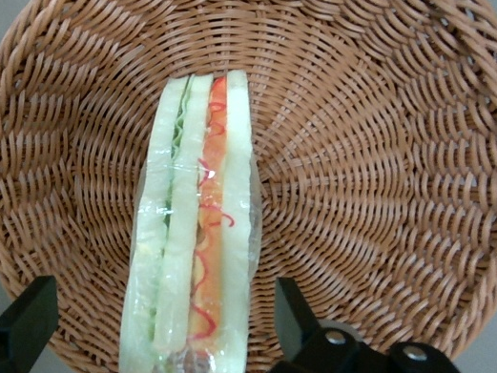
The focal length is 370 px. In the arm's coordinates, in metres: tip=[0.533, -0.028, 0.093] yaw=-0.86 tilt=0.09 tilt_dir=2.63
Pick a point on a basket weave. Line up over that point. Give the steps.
Basket weave: at (365, 169)
Spot straight below the gripper: (168, 282)
Gap right in the picture ≈ 0.108 m
Gap up in the picture ≈ 0.036 m
Picture right, in the arm's axes = (cos(yaw), sin(yaw)) = (cos(-0.86), sin(-0.86)) = (0.652, -0.758)
Picture up, in the arm's axes = (-sin(yaw), cos(yaw)) = (0.758, 0.652)
Move = gap right × picture right + gap up × picture up = 0.108 × (0.652, -0.758) + 0.036 × (0.758, 0.652) = (0.098, -0.058) m
New position = tip + move = (0.533, -0.028) + (0.098, -0.058) = (0.631, -0.086) m
Length of the move = √(0.098² + (-0.058)²) = 0.114 m
Lined up to begin with (within 0.02 m)? 0.114 ≥ 0.02, so no
